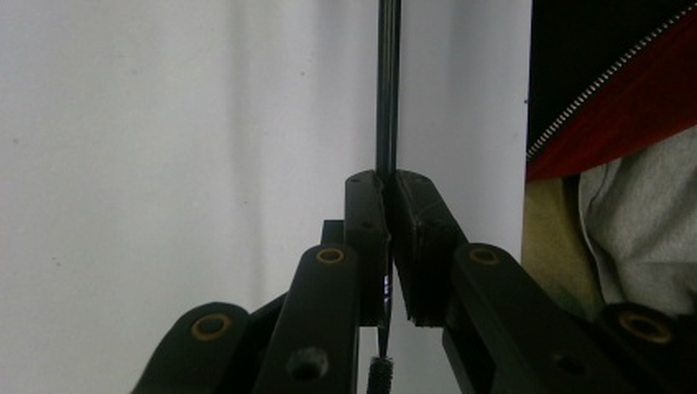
### Distance of the point at <466, 73> from the lens? Use inches.
It's roughly 7.5 inches from the lens.

### The point at <586, 115> — depth? Use inches.
It's 7.6 inches away.

### The point at <548, 247> is how far from the camera? Use inches.
It's about 10.0 inches away.

### Compute the depth of the point at <56, 109> in camera coordinates. Use inches.
6.6 inches or so.

### I want to know how far the point at <15, 219> is from the camera. Use inches.
6.7 inches or so.

